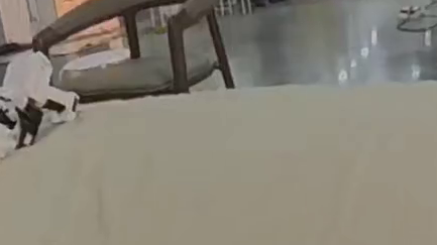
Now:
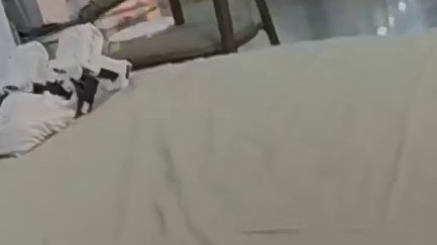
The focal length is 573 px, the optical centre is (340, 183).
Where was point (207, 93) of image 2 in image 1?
[150, 134]
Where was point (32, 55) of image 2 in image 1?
out of view
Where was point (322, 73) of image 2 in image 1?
[268, 122]
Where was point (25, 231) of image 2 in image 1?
out of view
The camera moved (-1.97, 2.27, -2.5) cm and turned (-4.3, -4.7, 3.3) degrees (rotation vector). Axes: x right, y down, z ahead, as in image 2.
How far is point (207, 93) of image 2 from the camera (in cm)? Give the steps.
Same point in image 1: (150, 134)
Lens distortion: too large to triangulate
Depth ≈ 105.6 cm
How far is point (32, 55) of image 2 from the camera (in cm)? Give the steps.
Same point in image 1: out of view, so can't triangulate
Depth ≈ 127.4 cm
